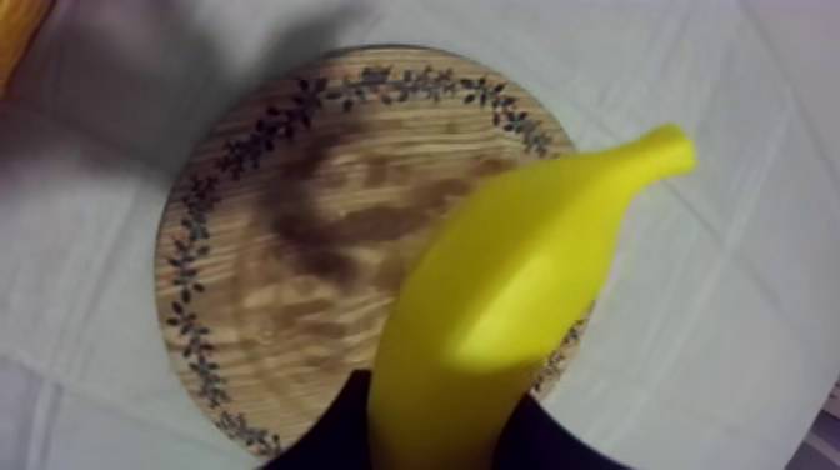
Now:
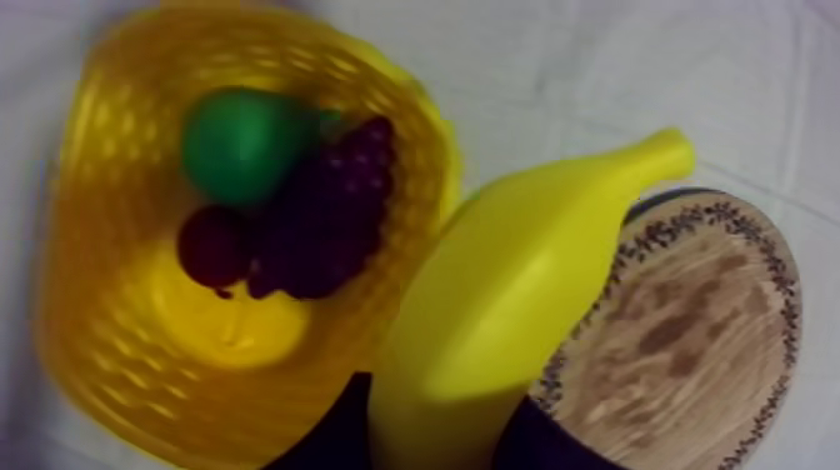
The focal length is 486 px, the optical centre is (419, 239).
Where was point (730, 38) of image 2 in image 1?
out of view
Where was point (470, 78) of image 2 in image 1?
out of view
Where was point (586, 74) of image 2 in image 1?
out of view
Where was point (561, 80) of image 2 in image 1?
out of view
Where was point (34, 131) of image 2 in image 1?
out of view
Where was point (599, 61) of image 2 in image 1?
out of view
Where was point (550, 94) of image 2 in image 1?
out of view
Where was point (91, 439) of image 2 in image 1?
out of view
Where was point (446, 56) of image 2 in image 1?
out of view
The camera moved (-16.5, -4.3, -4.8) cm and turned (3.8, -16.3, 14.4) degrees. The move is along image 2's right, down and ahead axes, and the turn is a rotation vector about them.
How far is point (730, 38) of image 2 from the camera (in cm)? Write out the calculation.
Same point in image 1: out of view, so can't triangulate
Depth ≈ 33.2 cm
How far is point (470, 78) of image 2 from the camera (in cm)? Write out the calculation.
Same point in image 1: out of view, so can't triangulate
Depth ≈ 31.1 cm
